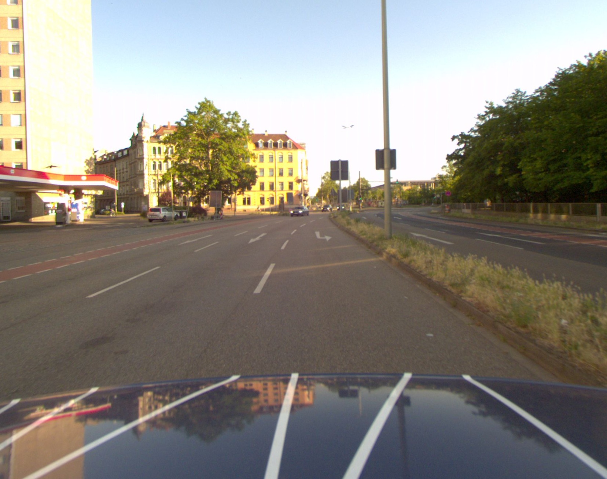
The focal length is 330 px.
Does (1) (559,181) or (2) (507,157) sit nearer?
(1) (559,181)

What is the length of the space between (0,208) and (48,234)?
78.0 feet

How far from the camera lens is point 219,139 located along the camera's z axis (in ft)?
138

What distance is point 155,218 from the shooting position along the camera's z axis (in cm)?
3261

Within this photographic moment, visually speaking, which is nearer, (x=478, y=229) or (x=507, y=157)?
(x=478, y=229)

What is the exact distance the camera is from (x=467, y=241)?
13568 millimetres

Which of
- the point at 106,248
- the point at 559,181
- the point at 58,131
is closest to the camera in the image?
the point at 106,248

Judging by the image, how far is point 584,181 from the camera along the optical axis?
19.9 m

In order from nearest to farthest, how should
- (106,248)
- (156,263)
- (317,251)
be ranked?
(156,263)
(317,251)
(106,248)

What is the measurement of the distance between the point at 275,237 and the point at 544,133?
20.4 meters

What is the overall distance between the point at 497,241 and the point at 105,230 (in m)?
24.9

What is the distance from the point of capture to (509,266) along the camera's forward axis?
339 inches

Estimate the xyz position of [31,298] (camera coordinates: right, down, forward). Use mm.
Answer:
(-5479, 1161, 6709)

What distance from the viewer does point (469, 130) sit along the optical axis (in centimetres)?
3428

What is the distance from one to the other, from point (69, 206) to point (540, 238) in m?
35.4

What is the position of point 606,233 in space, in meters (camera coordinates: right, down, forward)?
(14.47, -0.38, 16.45)

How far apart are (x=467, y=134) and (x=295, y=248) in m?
31.3

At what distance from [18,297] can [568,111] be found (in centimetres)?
3015

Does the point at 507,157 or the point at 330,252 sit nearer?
the point at 330,252

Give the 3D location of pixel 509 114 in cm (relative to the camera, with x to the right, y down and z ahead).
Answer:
(1652, -1012, 2638)

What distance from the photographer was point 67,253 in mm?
13674

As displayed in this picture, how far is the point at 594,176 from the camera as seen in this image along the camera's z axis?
19.9m

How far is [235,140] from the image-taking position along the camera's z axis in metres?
47.8
